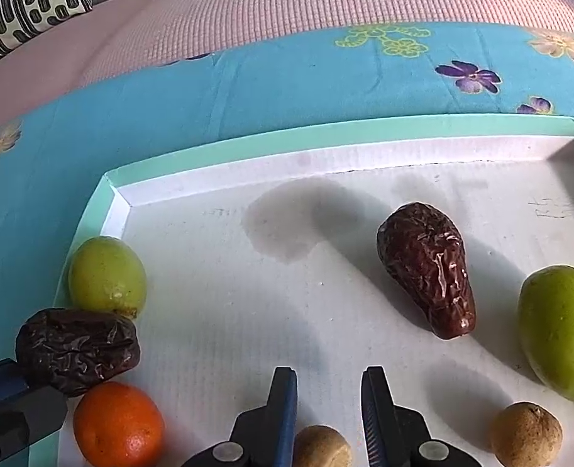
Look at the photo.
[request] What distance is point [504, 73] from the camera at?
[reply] 23.7 cm.
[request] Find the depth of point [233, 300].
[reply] 17.0 cm.
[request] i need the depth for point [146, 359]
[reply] 16.2 cm.
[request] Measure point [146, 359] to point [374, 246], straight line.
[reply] 11.7 cm.
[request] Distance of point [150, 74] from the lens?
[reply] 33.5 cm.
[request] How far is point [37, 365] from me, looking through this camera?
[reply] 12.0 cm.
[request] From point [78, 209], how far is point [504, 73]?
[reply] 32.1 cm.
